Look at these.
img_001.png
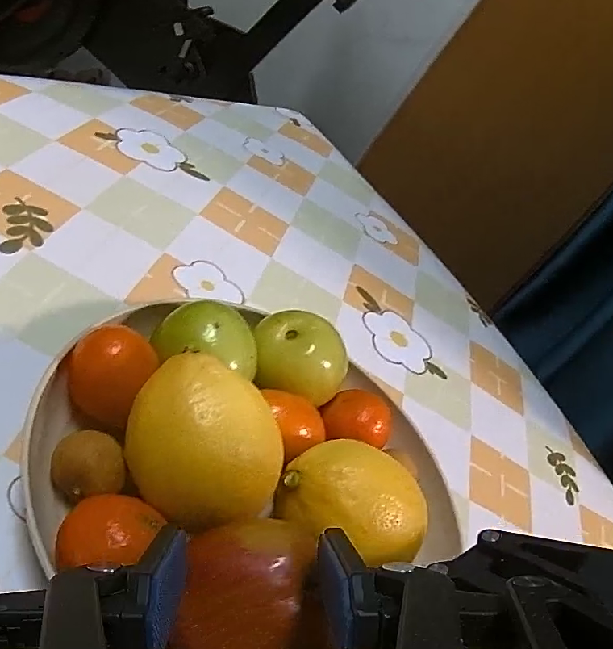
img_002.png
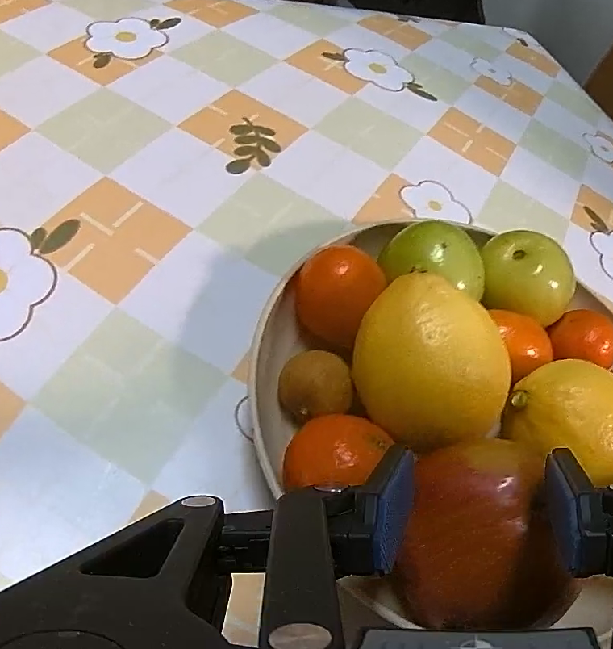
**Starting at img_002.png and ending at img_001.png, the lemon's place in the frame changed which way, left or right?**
Left.

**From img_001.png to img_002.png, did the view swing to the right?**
No.

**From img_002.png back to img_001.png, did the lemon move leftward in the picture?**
Yes.

